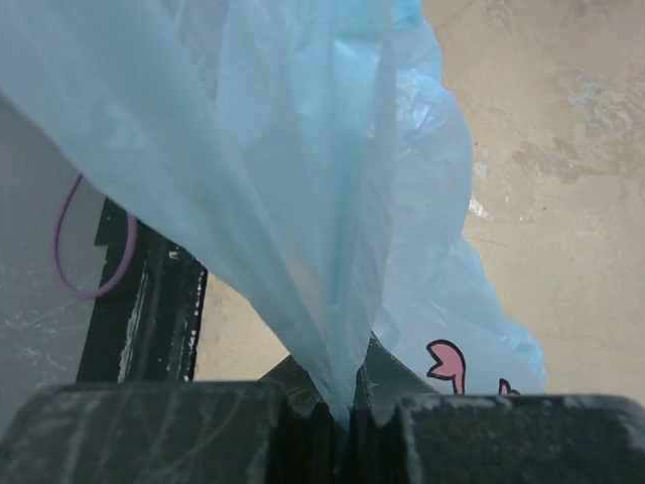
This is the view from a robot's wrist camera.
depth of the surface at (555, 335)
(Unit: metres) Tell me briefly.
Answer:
The surface at (555, 335) has a depth from the camera of 0.317 metres.
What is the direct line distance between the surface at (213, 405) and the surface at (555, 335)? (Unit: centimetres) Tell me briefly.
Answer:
The surface at (213, 405) and the surface at (555, 335) sit about 34.3 centimetres from each other.
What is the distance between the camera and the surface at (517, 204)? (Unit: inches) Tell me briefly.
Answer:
In camera coordinates, the surface at (517, 204) has a depth of 14.3 inches.
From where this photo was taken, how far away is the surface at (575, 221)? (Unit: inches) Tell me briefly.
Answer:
The z-distance from the camera to the surface at (575, 221) is 13.6 inches.
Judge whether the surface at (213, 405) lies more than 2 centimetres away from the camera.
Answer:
Yes
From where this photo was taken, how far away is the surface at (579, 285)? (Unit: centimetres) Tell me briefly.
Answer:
The camera is separated from the surface at (579, 285) by 32.5 centimetres.
